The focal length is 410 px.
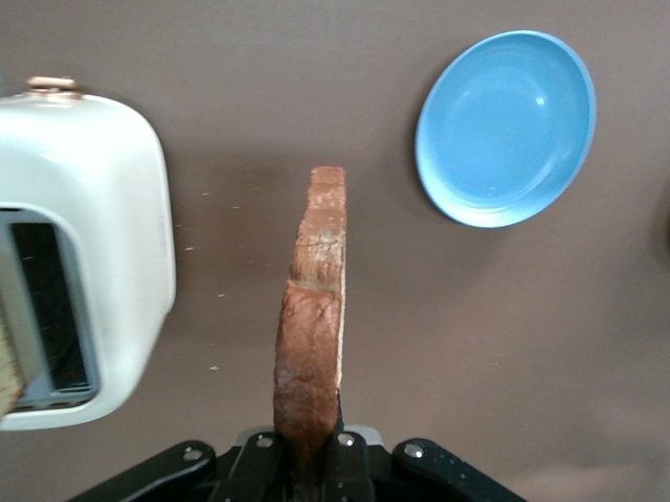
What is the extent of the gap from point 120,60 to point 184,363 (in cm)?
32.7

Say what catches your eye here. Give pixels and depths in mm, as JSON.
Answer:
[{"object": "toast slice", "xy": [313, 315], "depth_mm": 111}]

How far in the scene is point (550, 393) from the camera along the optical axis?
629 mm

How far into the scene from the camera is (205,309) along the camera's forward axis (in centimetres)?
45.9

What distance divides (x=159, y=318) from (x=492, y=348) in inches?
17.12

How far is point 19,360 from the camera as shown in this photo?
0.274m

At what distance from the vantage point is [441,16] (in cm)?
38.4

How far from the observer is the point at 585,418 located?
671 millimetres

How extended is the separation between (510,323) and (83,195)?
51.8 cm

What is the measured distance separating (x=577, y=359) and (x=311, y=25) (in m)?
0.586

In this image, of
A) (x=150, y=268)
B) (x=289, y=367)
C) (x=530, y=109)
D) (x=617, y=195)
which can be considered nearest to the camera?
(x=289, y=367)

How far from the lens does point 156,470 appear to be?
102mm

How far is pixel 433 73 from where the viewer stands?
0.403m

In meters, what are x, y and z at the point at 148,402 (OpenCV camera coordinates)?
(-0.234, 0.180, 0.494)

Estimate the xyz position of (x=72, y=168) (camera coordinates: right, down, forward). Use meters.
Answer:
(-0.153, -0.050, 0.231)

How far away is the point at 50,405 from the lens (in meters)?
0.291

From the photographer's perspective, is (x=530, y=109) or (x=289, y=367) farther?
(x=530, y=109)

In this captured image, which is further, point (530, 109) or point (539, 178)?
point (539, 178)
